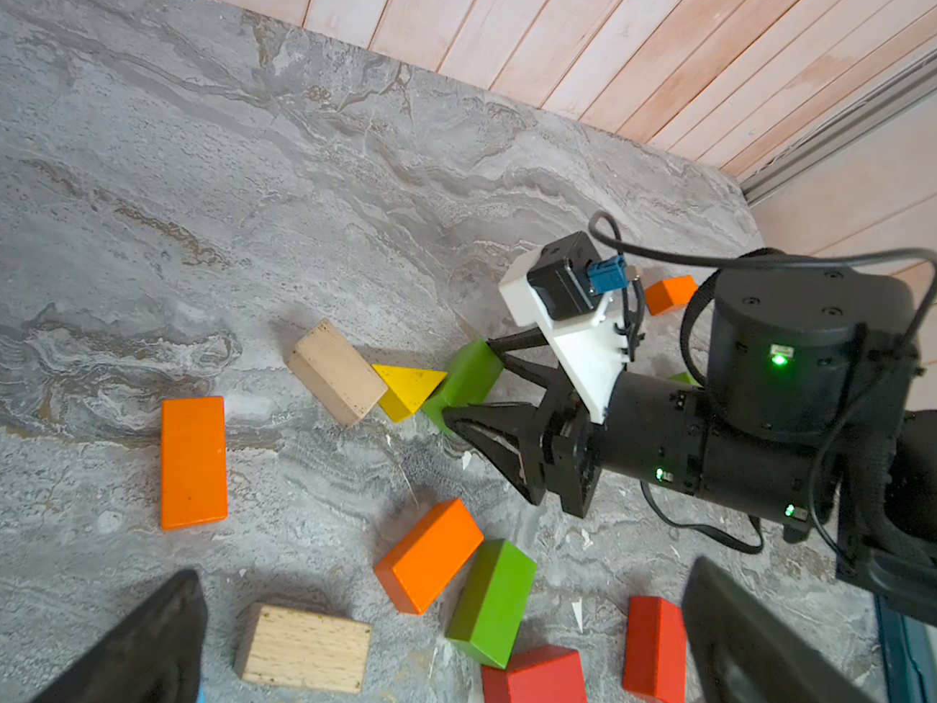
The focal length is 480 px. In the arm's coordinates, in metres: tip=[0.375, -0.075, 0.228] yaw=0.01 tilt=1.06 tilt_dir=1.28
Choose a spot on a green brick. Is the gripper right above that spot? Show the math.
Green brick: at (487, 617)
Going straight down, the gripper lands at: (258, 594)
Offset right in the image ≈ 0.127 m
Offset up in the image ≈ -0.011 m
Image right, in the arm's axes = (cos(yaw), sin(yaw)) = (cos(0.01), sin(0.01)) = (1.000, 0.010)
Image up, in the arm's axes = (-sin(yaw), cos(yaw)) = (-0.010, 1.000)
Move = offset right × image right + offset up × image up = 0.127 × (1.000, 0.010) + (-0.011) × (-0.010, 1.000) = (0.127, -0.010) m
Goal = tip + move = (0.375, -0.075) + (0.127, -0.010) = (0.502, -0.085) m
Distance to move = √(0.127² + (-0.010)²) = 0.127 m
Lined up (within 0.02 m)? 0.127 ≥ 0.02, so no
